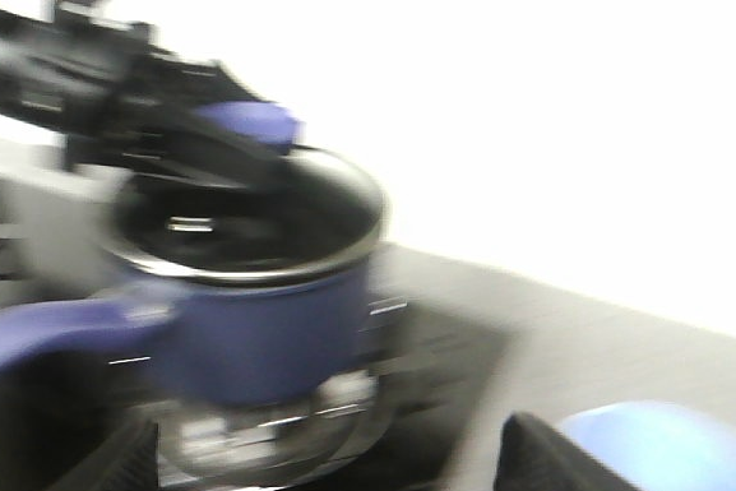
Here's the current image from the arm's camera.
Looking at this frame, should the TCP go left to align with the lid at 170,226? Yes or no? yes
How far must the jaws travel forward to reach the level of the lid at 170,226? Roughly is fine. 22 cm ahead.
